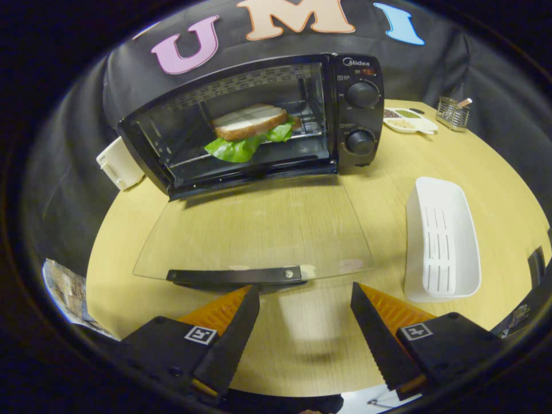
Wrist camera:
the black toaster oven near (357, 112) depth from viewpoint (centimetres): 17.4
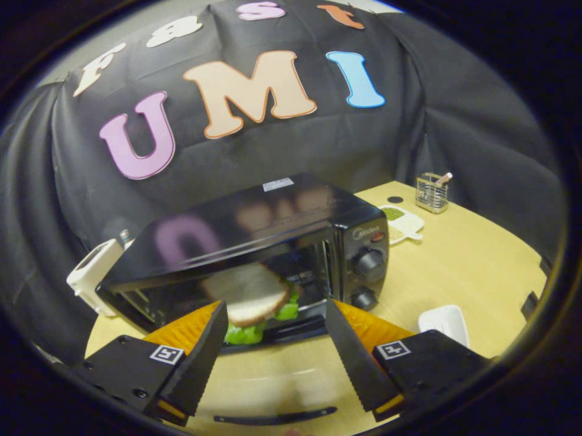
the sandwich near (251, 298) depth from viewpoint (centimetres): 20.6
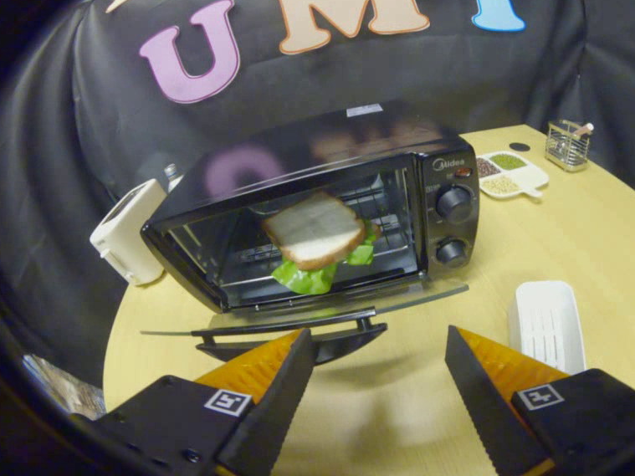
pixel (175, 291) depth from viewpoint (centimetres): 44.8
